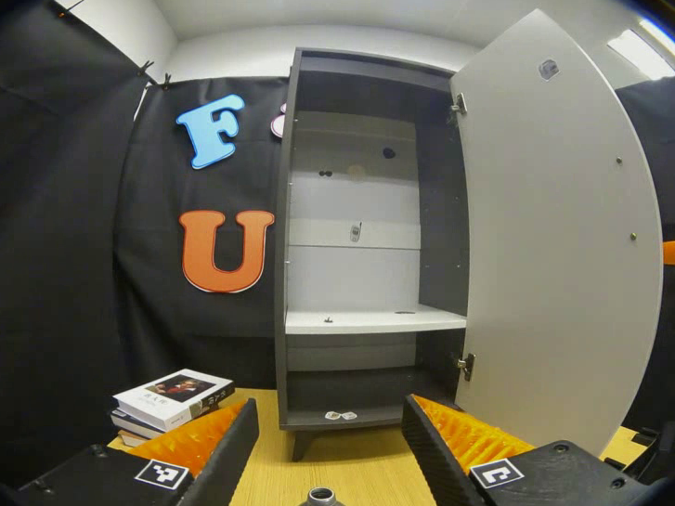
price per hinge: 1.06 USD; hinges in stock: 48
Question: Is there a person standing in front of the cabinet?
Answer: No, nobody is in view.

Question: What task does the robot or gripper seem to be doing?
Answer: Possibly opening or closing a cabinet door

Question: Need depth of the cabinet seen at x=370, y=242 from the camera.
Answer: ~75.4 cm

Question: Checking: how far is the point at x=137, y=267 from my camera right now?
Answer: ~79.8 cm

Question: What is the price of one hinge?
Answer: 1.06 USD

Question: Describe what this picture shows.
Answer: A wide-angle view past two black and orange gripper fingers shows a tall grey and white cabinet with its door open, a small stack of books on a wooden surface, and colourful letters on a black curtain.

